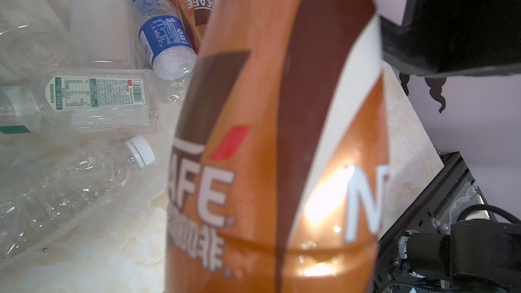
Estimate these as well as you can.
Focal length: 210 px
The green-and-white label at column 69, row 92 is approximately 26 millimetres in width.
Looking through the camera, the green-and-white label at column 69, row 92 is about 189 millimetres away.
